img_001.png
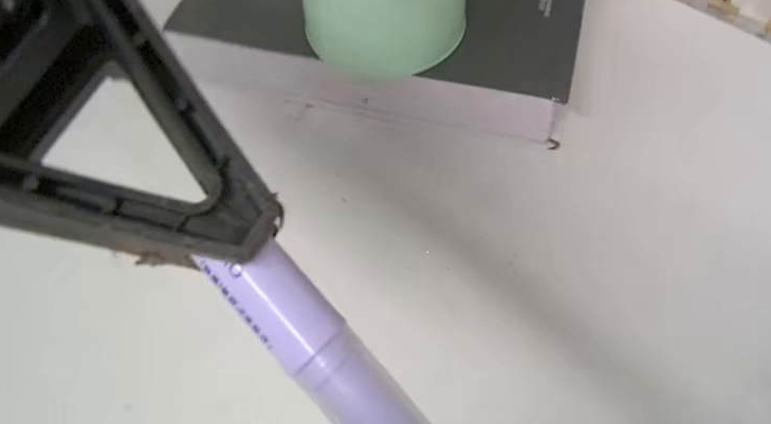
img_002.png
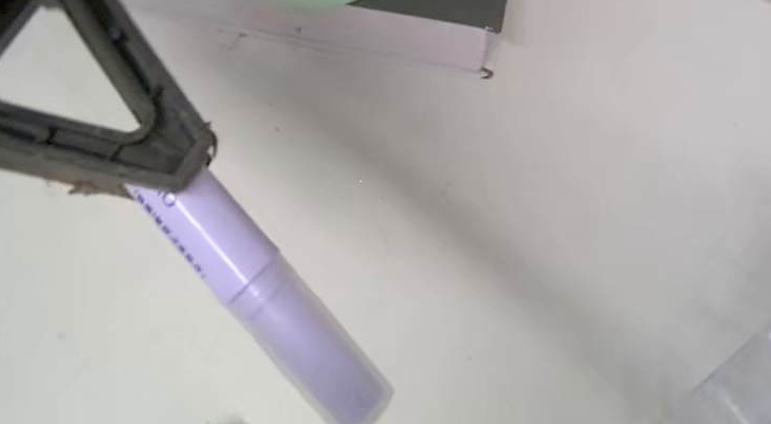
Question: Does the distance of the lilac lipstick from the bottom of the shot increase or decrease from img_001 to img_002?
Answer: Increase.

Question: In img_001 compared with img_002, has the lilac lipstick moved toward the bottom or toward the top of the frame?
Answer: Toward the bottom.

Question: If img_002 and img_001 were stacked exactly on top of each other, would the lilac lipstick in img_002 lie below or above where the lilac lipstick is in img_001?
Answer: Above.

